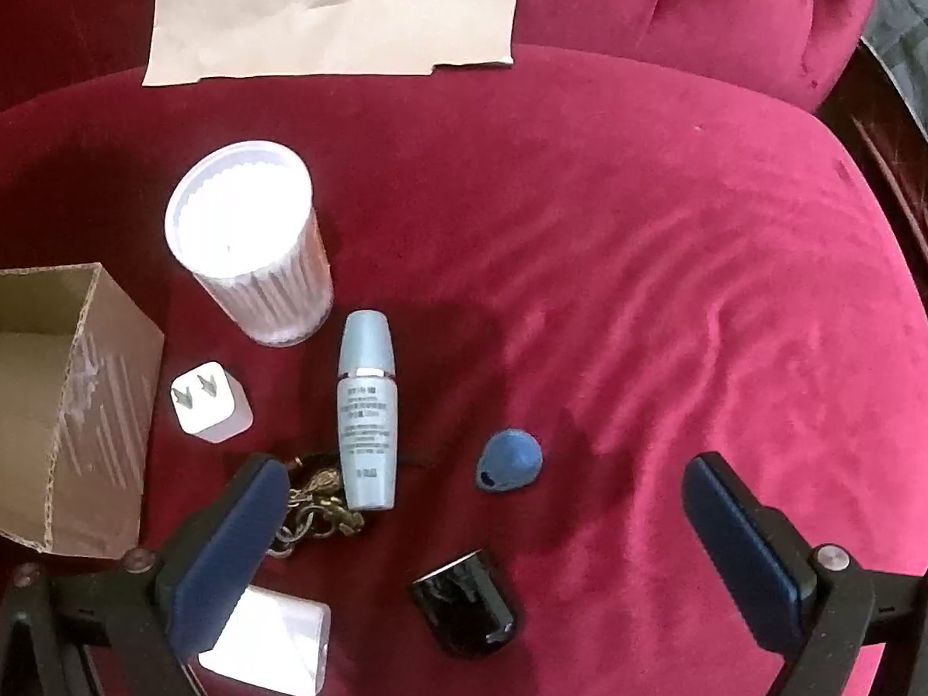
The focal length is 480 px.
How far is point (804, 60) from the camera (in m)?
0.38
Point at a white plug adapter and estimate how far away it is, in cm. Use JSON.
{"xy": [212, 405], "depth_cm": 17.3}
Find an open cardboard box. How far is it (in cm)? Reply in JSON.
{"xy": [103, 401], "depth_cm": 14.4}
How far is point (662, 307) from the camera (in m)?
0.26
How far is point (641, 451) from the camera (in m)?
0.22
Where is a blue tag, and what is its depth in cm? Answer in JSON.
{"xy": [511, 460], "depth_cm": 20.6}
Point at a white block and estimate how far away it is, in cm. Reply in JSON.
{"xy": [274, 642], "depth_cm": 13.8}
